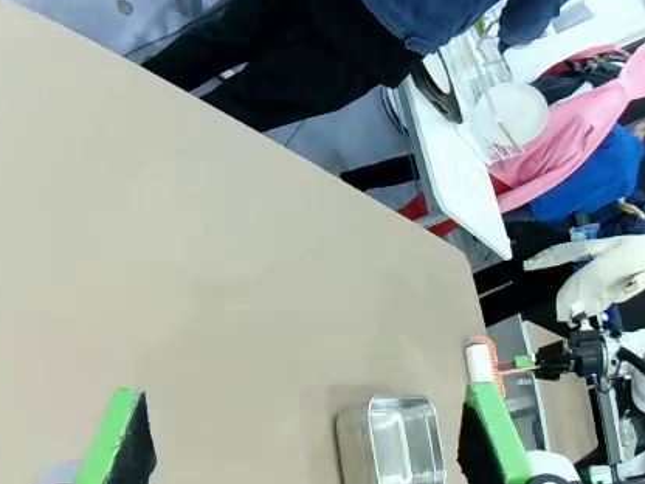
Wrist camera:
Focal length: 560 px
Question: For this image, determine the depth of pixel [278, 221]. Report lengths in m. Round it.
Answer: 0.68

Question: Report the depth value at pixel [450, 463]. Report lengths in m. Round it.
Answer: 0.86

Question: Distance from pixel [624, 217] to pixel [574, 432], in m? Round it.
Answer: 1.24

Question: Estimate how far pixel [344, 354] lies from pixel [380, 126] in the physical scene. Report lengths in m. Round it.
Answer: 2.87

